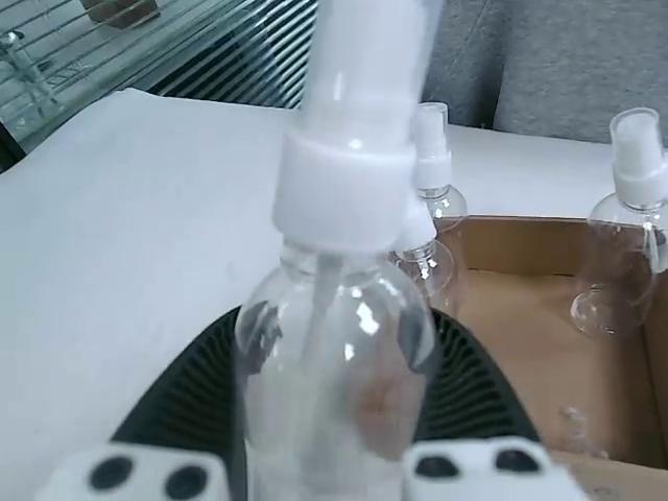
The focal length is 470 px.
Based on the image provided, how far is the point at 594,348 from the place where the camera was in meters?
0.27

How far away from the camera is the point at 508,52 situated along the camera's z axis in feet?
1.35

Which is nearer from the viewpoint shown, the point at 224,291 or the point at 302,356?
the point at 302,356

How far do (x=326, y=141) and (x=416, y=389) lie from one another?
0.192 feet

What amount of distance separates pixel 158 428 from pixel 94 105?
541 mm

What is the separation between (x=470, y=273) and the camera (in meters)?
0.31

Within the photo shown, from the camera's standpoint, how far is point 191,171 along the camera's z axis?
0.43m

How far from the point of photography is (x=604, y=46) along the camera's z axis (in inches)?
14.79

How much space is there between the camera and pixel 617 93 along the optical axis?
15.70 inches

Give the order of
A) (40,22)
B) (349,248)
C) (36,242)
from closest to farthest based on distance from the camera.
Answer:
(349,248) < (36,242) < (40,22)

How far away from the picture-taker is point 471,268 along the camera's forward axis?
31.5 cm

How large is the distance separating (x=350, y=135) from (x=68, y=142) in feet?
1.64

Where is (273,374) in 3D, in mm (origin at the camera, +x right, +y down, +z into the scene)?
(-16, 27, 103)

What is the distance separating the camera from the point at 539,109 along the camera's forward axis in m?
0.42

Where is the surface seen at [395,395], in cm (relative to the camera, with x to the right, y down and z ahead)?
(1.1, 3.2, 10.5)

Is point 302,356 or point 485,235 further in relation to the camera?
point 485,235

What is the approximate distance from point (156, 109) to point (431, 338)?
48.1 centimetres

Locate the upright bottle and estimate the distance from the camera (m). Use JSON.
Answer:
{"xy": [334, 346], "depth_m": 0.100}
